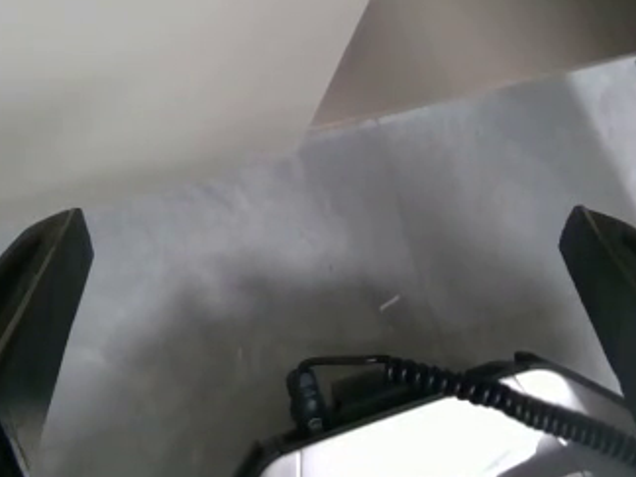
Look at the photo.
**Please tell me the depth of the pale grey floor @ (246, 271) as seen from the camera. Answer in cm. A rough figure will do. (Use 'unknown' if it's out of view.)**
72

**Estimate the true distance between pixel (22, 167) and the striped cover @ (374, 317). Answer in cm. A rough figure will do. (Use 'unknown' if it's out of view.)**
unknown

